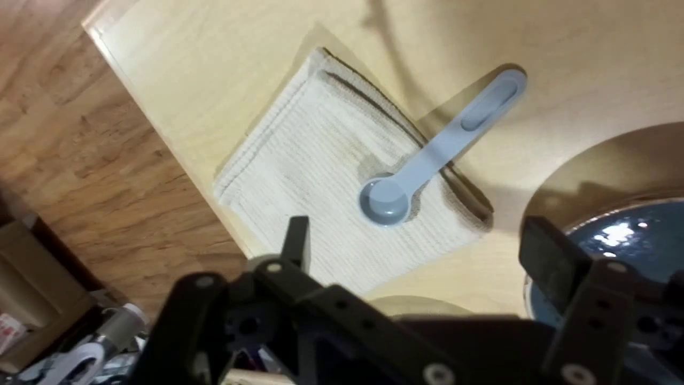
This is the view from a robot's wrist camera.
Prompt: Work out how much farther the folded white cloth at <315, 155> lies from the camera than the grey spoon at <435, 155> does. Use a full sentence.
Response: The folded white cloth at <315, 155> is farther from the camera than the grey spoon at <435, 155> by 5.3 centimetres.

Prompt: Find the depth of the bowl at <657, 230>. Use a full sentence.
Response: Seen from the camera, the bowl at <657, 230> lies at a depth of 24.9 centimetres.

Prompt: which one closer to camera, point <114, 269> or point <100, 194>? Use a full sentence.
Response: Between point <114, 269> and point <100, 194>, the one closer to the camera is point <100, 194>.

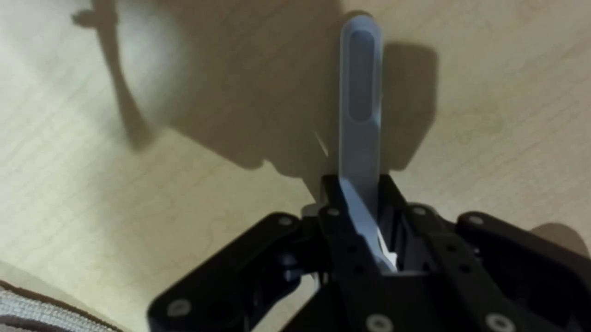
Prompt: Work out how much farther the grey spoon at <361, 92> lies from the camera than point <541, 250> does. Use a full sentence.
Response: The grey spoon at <361, 92> is farther from the camera than point <541, 250> by 5.1 centimetres.

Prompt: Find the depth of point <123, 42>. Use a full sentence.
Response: Seen from the camera, point <123, 42> lies at a depth of 16.1 centimetres.

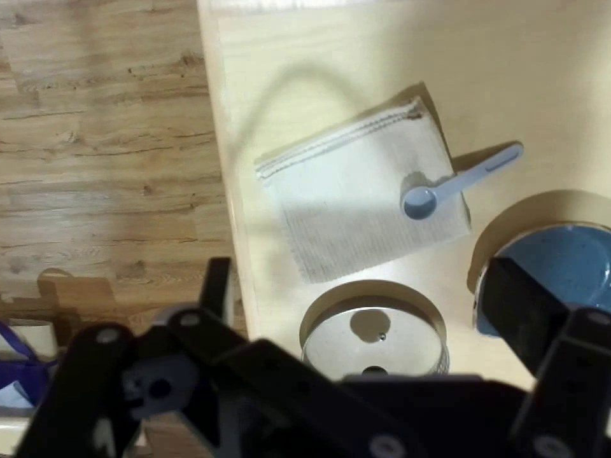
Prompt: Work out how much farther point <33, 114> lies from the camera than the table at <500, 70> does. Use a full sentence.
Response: Point <33, 114> is farther from the camera than the table at <500, 70> by 93.8 centimetres.

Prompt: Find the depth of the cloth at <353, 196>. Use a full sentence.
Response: Seen from the camera, the cloth at <353, 196> lies at a depth of 56.8 centimetres.

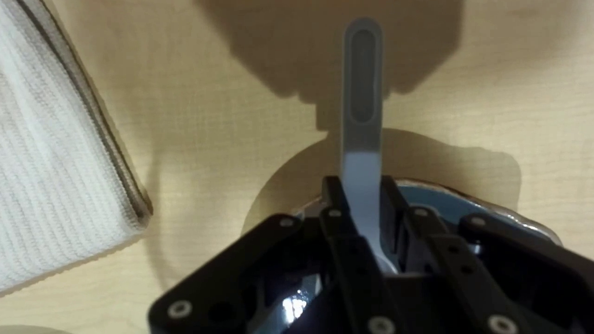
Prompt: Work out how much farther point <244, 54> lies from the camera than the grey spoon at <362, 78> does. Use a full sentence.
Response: Point <244, 54> is farther from the camera than the grey spoon at <362, 78> by 5.9 centimetres.

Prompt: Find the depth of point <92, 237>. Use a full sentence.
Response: Seen from the camera, point <92, 237> lies at a depth of 21.0 centimetres.

